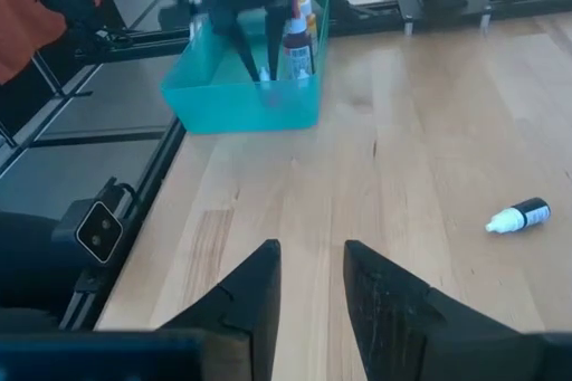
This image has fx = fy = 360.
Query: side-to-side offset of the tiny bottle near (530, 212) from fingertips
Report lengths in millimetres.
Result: My estimate is 183 millimetres right.
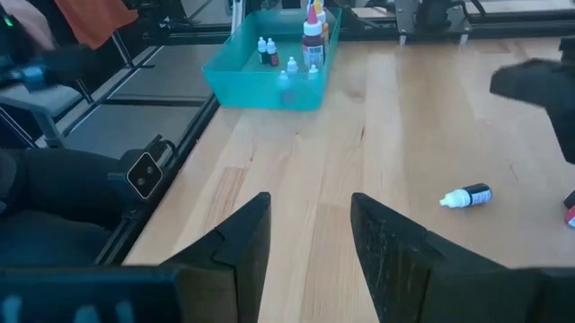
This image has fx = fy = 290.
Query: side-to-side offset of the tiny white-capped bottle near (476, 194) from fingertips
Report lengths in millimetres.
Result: My estimate is 178 millimetres right.
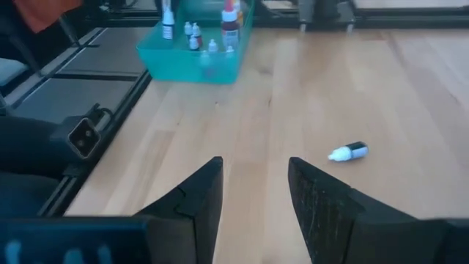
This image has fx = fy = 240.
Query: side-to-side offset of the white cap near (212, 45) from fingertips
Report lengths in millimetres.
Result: My estimate is 51 millimetres left.
